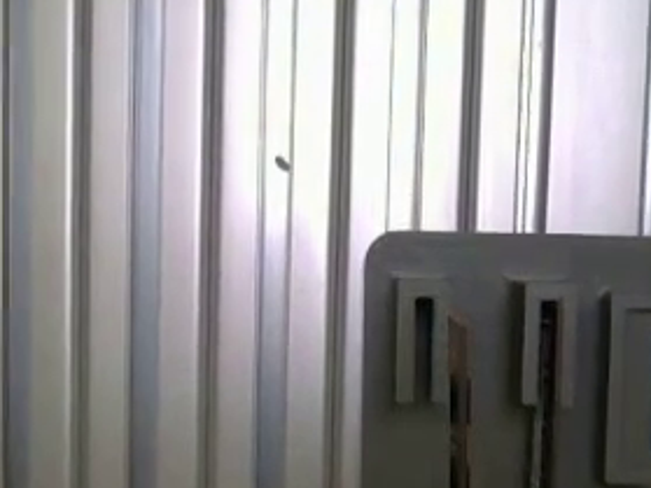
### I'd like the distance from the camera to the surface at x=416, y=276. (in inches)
Around 10.3 inches

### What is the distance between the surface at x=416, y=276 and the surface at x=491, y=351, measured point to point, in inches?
Around 1.5 inches

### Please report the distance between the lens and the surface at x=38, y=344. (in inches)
Around 11.5 inches

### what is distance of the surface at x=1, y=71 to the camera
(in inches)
Around 11.6 inches

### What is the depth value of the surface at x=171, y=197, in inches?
Around 11.5 inches

